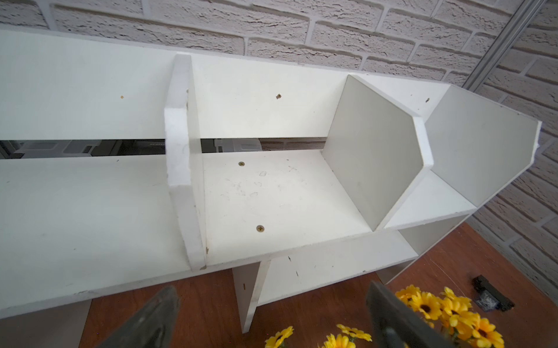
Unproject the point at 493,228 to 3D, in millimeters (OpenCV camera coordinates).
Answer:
(651, 155, 604)

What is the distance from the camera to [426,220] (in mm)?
249

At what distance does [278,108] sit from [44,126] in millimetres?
223

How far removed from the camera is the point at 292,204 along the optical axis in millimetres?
222

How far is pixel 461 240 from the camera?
57.5 cm

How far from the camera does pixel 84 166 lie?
0.205m

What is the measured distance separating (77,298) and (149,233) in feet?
0.180

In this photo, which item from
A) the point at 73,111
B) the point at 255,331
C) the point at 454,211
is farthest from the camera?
the point at 255,331

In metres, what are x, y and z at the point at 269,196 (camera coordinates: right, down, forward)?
(-0.011, 0.024, 0.224)

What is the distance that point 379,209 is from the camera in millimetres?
206

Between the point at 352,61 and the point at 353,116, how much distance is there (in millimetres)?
342

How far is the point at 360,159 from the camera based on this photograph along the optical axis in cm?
22.7

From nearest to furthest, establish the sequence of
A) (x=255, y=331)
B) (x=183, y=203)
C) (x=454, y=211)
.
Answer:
(x=183, y=203)
(x=454, y=211)
(x=255, y=331)

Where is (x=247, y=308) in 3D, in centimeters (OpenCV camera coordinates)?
(-4.2, 16.9, 26.2)

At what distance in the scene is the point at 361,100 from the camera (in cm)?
22.2

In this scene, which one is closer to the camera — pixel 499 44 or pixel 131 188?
pixel 131 188

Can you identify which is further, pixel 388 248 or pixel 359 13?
pixel 359 13

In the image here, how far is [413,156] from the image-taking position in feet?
0.554

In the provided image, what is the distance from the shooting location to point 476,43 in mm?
558

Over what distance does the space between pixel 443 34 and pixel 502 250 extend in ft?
1.964

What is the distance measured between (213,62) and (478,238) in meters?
0.821

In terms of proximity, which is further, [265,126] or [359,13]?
[359,13]

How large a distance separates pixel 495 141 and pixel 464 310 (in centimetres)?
21.1
